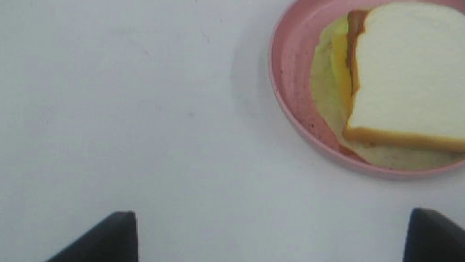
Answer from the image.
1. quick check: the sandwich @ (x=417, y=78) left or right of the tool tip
right
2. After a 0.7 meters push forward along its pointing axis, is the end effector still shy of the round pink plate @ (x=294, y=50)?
no
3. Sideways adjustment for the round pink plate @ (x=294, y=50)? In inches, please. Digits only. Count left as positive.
-1.1
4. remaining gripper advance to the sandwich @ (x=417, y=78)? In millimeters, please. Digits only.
243
